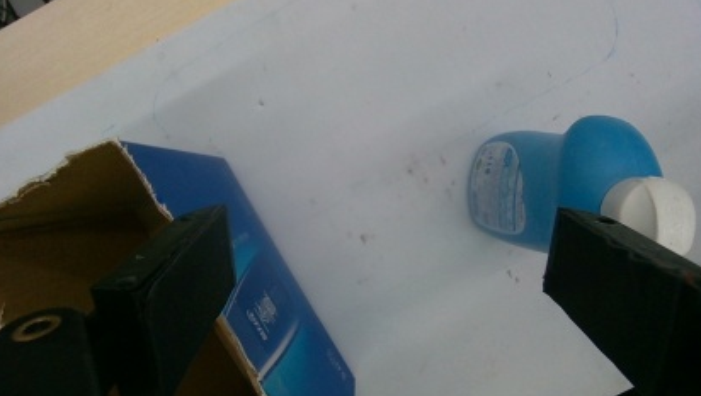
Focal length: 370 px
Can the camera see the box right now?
yes

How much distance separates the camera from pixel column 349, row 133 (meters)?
about 0.342 m

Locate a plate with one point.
No plate in view, so I can't say.

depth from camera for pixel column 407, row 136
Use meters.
about 0.342 m

